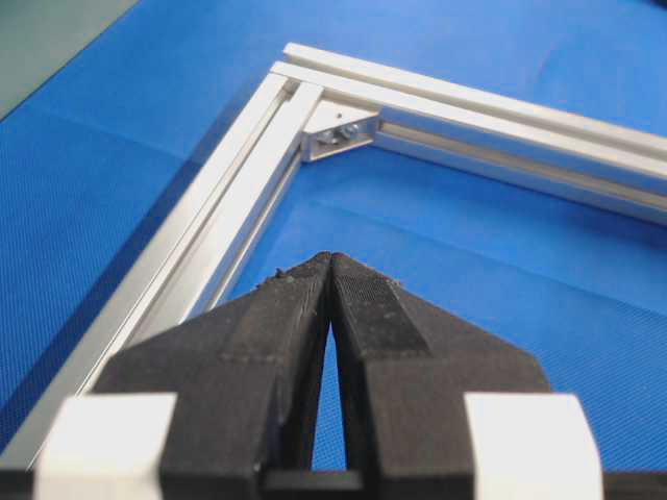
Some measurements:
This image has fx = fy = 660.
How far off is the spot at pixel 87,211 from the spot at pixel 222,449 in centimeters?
25.2 centimeters
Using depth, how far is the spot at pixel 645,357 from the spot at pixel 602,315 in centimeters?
2.3 centimeters
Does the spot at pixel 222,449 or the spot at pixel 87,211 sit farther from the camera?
the spot at pixel 87,211
